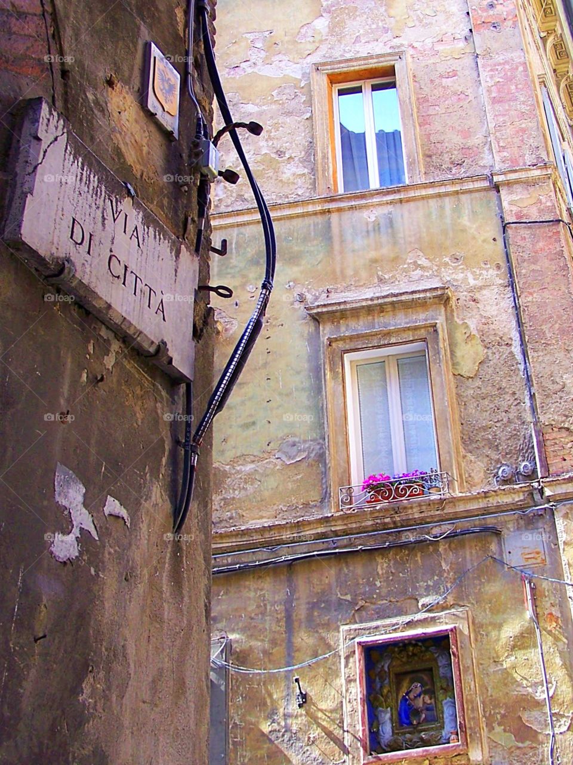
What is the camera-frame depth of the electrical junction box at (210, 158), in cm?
484.0
